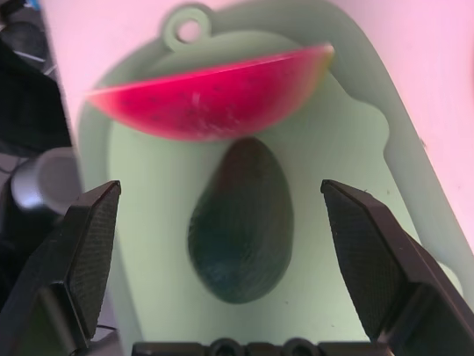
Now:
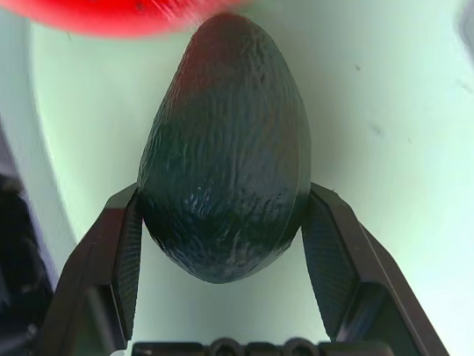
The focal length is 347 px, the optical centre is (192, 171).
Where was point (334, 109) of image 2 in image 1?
[316, 200]
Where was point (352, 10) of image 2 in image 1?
[330, 136]
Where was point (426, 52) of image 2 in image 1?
[377, 169]
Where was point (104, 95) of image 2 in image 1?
[156, 173]
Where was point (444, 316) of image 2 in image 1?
hidden
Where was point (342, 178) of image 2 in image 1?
[319, 248]
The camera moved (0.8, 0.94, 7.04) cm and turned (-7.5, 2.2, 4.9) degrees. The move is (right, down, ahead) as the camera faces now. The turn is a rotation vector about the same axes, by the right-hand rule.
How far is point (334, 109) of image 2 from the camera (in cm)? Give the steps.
In image 1: (316, 200)
Lens distortion: small
With the camera's turn undone = (316, 200) rotated by (7.5, -2.2, -4.9) degrees = (301, 144)
Parallax in y = 144 - 109 = 35 px
Pixels from centre = 144 - 171 = -27 px
Depth = (focal length · move down - pixels from centre · move ahead) / parallax = (347 · 0.94 - (-27) · 7.04) / 35 = (326.18 - (-190.08)) / 35 = 516.26 / 35 = 14.8 cm
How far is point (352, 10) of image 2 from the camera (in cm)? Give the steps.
In image 1: (330, 136)
Lens distortion: small
With the camera's turn undone = (330, 136) rotated by (7.5, -2.2, -4.9) degrees = (312, 79)
Parallax in y = 79 - 10 = 69 px
Pixels from centre = 79 - 171 = -92 px
Depth = (focal length · move down - pixels from centre · move ahead) / parallax = (347 · 0.94 - (-92) · 7.04) / 69 = (326.18 - (-647.68)) / 69 = 973.86 / 69 = 14.1 cm
